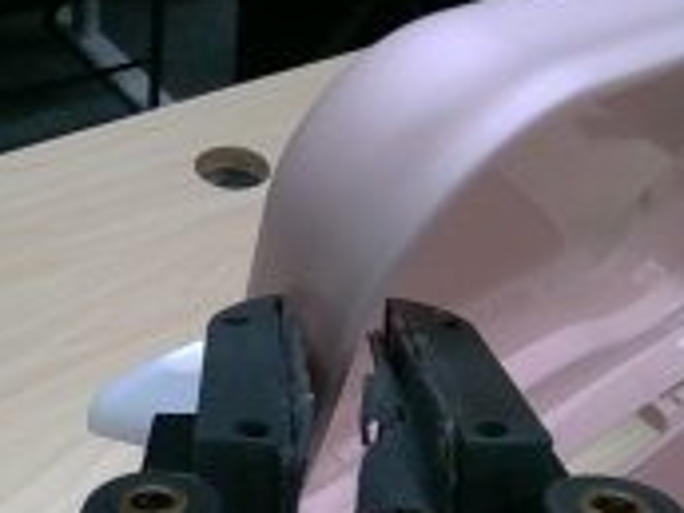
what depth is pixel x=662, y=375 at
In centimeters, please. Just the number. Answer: 28.6
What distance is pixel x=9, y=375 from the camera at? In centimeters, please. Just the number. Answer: 40.7
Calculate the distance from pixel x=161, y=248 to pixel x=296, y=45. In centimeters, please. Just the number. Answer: 101.9
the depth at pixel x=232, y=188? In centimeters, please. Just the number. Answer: 55.9
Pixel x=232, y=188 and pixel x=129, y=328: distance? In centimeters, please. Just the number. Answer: 14.5
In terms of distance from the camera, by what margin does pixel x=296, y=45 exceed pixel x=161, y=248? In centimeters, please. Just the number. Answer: 96.0
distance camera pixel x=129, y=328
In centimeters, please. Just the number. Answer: 44.5
